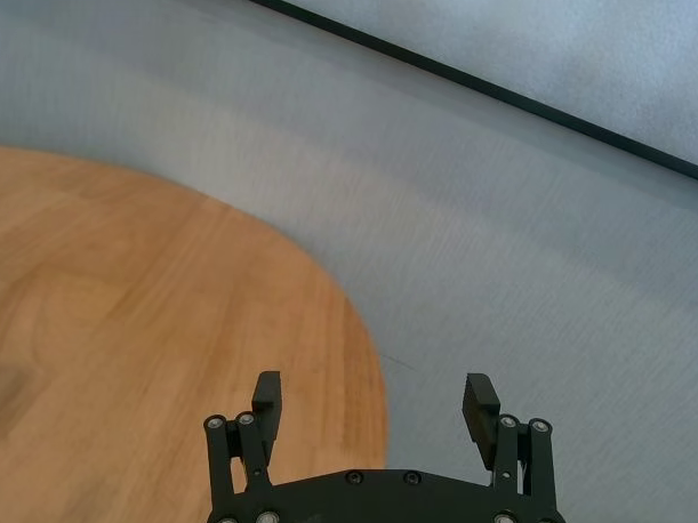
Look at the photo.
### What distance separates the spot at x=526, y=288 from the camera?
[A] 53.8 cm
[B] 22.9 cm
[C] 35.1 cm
A

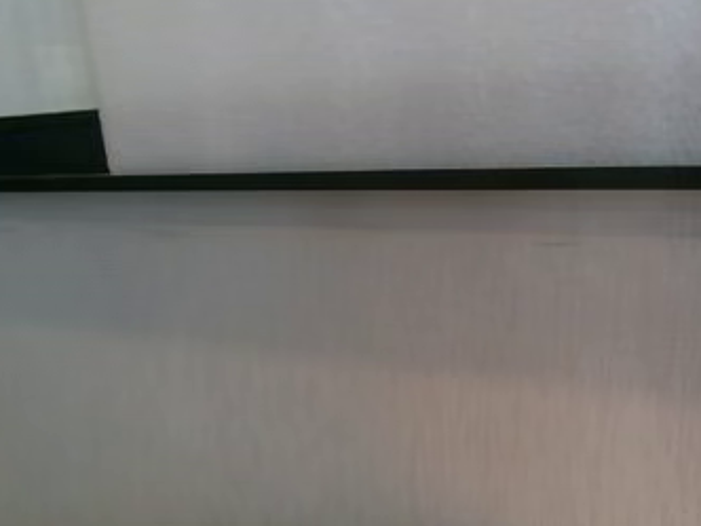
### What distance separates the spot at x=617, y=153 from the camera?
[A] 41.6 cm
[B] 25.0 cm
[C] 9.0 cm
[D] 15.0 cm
A

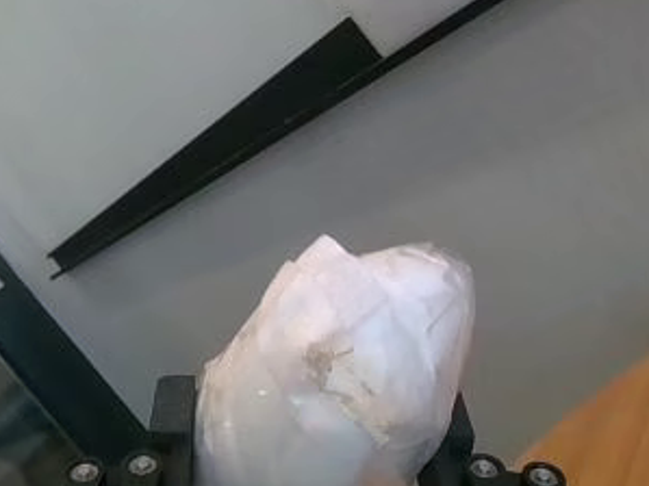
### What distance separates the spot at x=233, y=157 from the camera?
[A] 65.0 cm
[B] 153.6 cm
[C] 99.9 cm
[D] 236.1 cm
C

